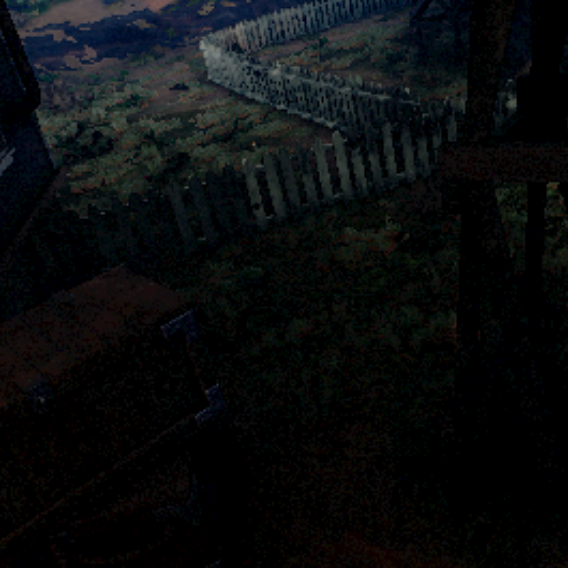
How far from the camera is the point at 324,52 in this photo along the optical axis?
65.2 feet

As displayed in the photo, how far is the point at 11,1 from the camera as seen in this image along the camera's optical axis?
96.2ft

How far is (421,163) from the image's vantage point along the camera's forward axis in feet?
32.2

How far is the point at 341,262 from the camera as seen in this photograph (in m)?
8.37

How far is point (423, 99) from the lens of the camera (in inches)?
534

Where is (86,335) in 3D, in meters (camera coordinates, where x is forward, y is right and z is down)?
(4.16, -1.14, 0.31)

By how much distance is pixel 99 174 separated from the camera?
13.4 metres

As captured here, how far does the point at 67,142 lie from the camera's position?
16122 mm

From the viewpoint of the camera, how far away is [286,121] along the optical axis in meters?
14.2

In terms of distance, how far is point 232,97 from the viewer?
16.9m
